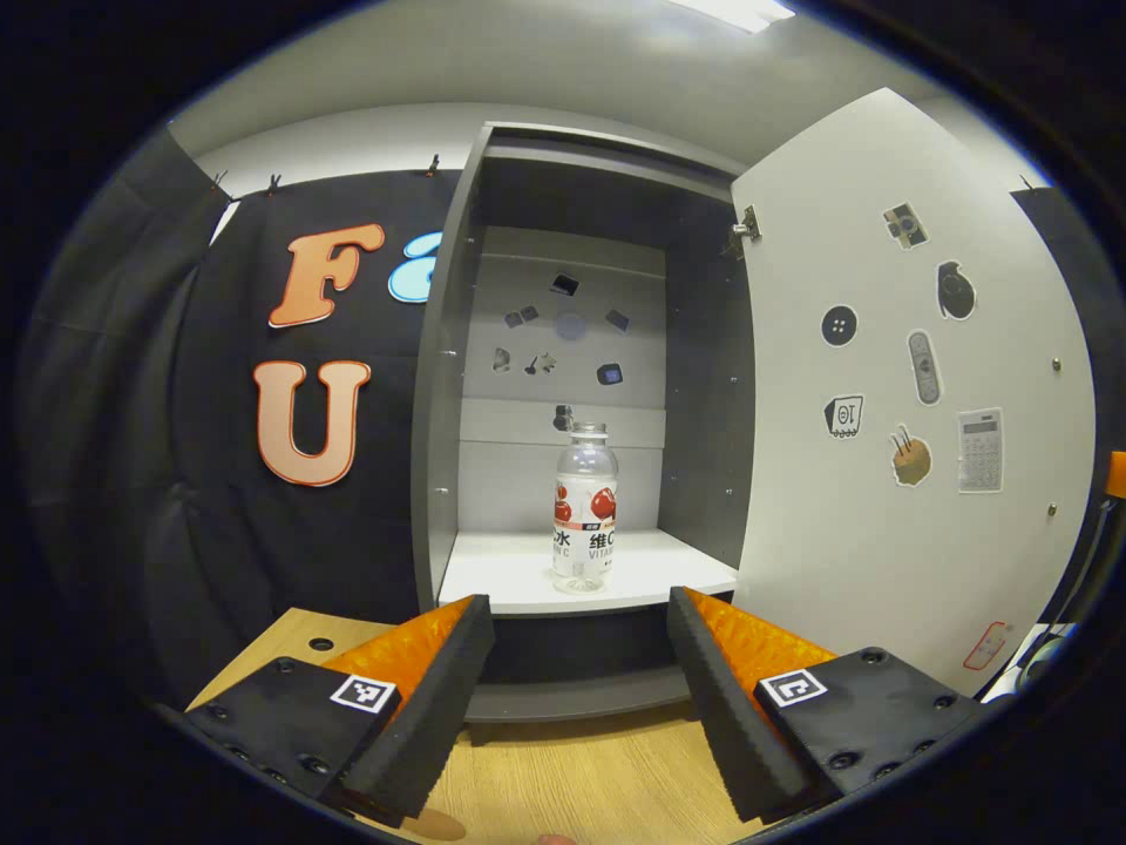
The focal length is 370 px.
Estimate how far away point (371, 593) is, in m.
0.68
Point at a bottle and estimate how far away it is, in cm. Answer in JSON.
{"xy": [589, 461], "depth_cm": 36.1}
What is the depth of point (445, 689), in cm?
7.9
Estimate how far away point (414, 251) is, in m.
0.73
